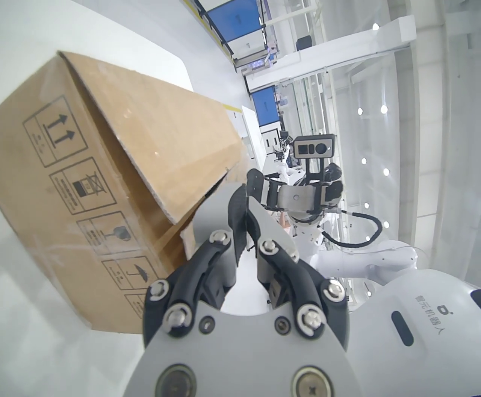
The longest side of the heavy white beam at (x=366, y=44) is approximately 3.91 m.
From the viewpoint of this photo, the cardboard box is 0.11 m away.
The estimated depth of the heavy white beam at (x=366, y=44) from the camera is 3.59 m.
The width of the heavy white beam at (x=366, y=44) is 0.61 m.
